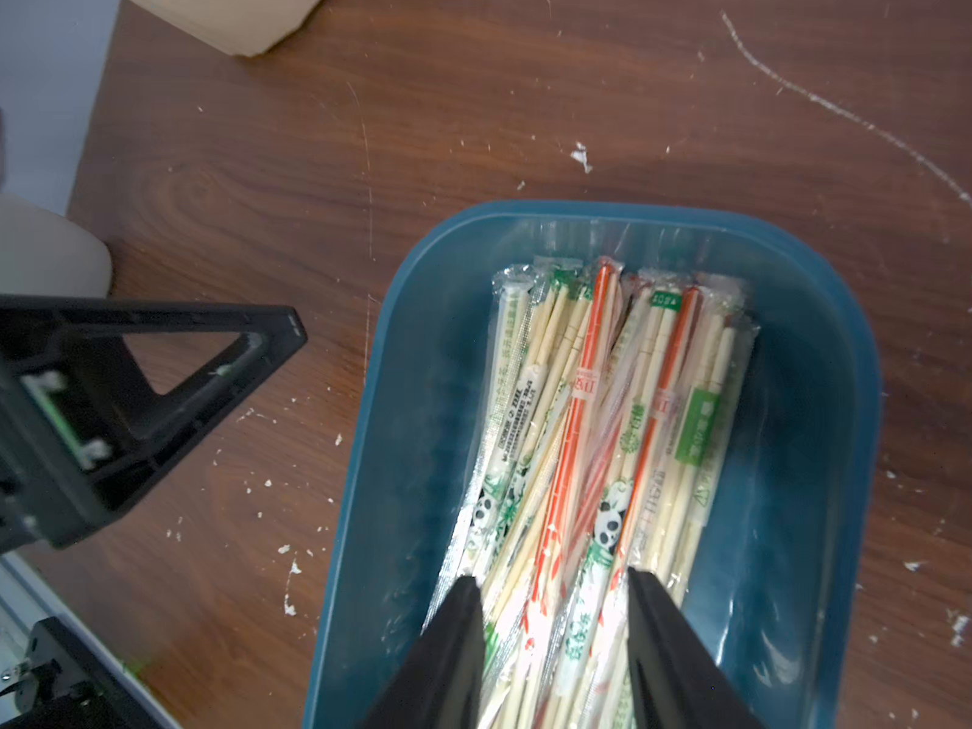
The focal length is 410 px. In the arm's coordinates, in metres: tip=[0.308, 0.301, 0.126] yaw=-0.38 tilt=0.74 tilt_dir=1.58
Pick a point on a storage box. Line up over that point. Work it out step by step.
Storage box: at (405, 442)
Where the gripper would land: (612, 540)
Offset right in the image ~ -0.084 m
Offset up in the image ~ 0.038 m
Image right, in the arm's axes = (cos(yaw), sin(yaw)) = (cos(-0.38), sin(-0.38)) = (0.929, -0.371)
Image up, in the arm's axes = (-sin(yaw), cos(yaw)) = (0.371, 0.929)
Move = offset right * image right + offset up * image up = -0.084 * (0.929, -0.371) + 0.038 * (0.371, 0.929) = (-0.064, 0.066) m
Target = tip + move = (0.308, 0.301) + (-0.064, 0.066) = (0.244, 0.367) m
Distance to move = sqrt((-0.064)**2 + 0.066**2) = 0.092 m
Lined up to begin with (within 0.02 m)? 0.092 >= 0.02, so no
